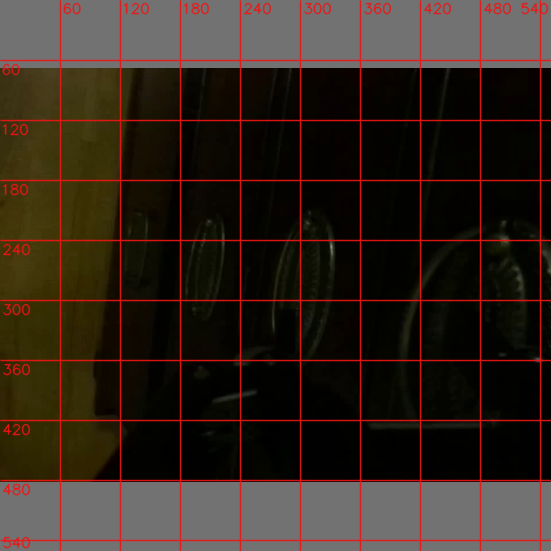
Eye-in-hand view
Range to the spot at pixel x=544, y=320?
About 146 millimetres
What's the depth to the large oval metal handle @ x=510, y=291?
About 156 millimetres
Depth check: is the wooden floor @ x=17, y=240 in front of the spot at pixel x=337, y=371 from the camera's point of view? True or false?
False
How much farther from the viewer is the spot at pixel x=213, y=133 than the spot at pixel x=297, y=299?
About 143 millimetres
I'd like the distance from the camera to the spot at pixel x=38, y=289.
About 743 millimetres
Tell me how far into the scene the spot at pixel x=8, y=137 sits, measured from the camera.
About 686 millimetres
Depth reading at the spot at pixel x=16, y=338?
About 739 millimetres
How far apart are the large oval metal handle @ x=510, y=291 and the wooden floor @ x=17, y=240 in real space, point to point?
About 759 millimetres
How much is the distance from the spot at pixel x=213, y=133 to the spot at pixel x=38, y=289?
About 494 millimetres
